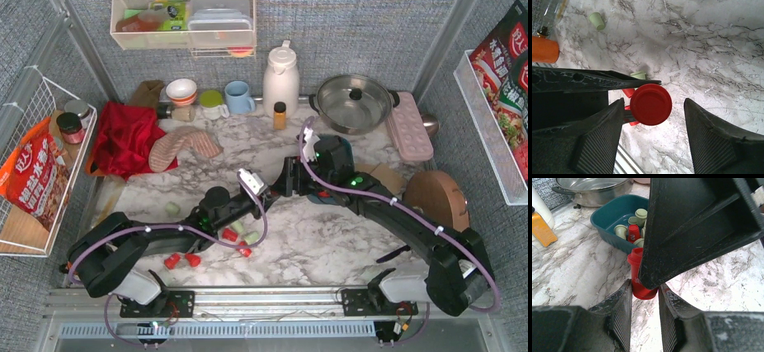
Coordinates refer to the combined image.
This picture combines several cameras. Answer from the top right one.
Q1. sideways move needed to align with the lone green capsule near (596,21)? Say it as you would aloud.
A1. one hundred forty-eight millimetres left

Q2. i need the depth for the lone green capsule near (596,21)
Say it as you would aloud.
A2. four hundred eight millimetres

